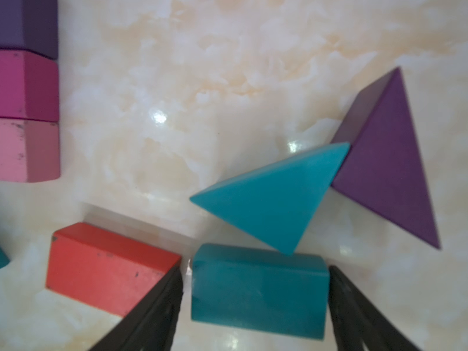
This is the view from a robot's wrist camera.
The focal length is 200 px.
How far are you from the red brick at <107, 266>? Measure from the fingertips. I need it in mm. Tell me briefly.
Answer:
Roughly 70 mm.
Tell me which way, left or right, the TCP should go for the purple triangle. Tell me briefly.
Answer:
Right for the purple triangle.
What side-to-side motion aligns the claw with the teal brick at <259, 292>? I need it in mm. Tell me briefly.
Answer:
Should be 2 mm right.
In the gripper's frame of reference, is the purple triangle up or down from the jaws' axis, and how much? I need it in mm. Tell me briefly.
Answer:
61 mm up in the wrist view.
